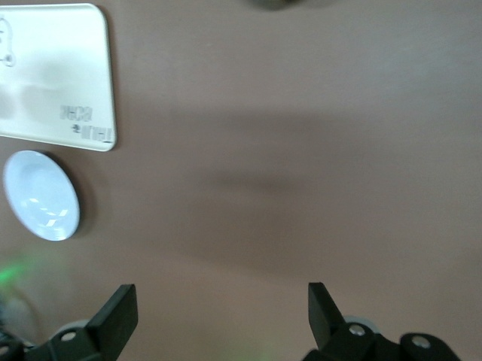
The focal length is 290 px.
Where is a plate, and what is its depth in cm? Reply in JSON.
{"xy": [41, 195], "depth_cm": 69.2}
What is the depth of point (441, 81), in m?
0.378
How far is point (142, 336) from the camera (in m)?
0.739
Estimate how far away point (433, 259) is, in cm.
44.4
